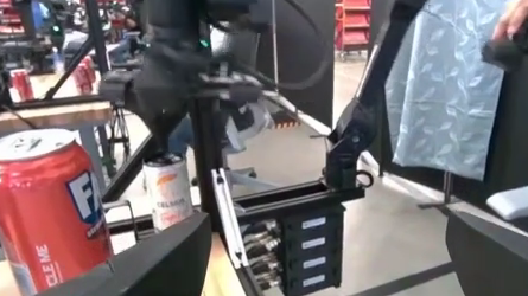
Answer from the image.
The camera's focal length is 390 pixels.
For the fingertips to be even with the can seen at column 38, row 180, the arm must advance 12.0 cm.
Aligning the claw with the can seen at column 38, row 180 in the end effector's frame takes 17.0 cm left and 3.4 cm down.
